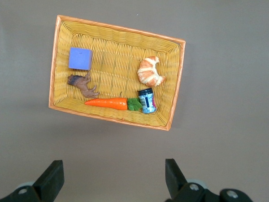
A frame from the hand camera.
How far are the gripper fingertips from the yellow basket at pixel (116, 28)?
The yellow basket at pixel (116, 28) is 17.0 inches away.
